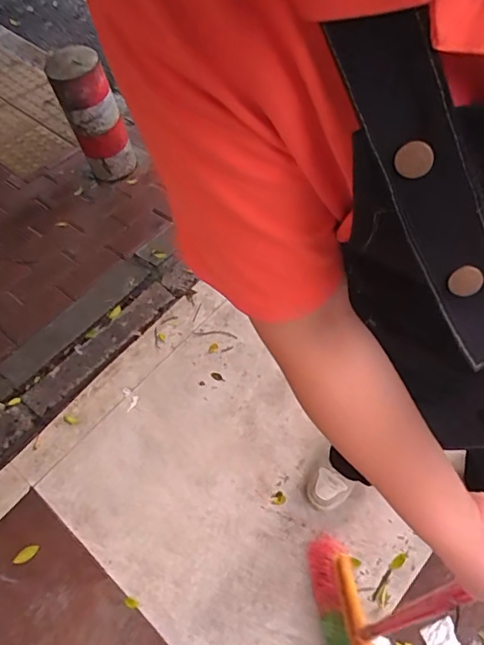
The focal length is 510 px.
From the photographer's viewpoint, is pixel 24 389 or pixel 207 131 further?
pixel 24 389

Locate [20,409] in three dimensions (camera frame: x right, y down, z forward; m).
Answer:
(-0.532, 0.209, 1.224)

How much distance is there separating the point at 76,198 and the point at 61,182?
0.302 ft

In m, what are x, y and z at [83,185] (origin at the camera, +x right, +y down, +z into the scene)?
(-0.503, -0.436, 1.620)

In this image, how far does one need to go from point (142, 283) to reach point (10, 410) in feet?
1.509

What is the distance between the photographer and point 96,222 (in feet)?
5.098

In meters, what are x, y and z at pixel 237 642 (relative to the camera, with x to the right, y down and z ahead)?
(-0.009, 0.628, 1.000)

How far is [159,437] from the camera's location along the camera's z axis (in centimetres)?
121.6

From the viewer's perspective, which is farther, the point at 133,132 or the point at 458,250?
the point at 133,132

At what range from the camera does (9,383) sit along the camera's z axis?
1257mm

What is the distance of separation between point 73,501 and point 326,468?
0.571 metres

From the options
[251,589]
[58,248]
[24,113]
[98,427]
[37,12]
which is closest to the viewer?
[251,589]

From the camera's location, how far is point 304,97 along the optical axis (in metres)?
0.212

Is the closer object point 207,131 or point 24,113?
point 207,131

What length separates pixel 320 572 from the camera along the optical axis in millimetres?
1039

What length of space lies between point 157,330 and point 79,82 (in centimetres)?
67.0

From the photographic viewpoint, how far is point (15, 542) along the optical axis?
1.127 metres

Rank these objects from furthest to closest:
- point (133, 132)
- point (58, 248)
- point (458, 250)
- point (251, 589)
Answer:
point (133, 132) > point (58, 248) > point (251, 589) > point (458, 250)

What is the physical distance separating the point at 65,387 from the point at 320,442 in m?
0.634

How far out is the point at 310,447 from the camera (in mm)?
1185

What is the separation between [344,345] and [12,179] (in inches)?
63.61

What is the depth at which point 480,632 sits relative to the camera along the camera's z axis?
971 millimetres

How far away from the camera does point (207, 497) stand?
1.139 m
